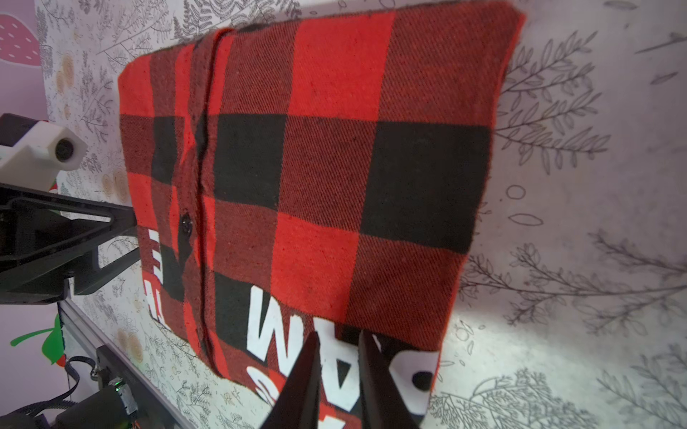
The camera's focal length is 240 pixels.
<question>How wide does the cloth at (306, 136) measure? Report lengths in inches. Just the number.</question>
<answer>5.5</answer>
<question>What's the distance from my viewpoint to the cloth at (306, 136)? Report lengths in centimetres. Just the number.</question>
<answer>10.0</answer>
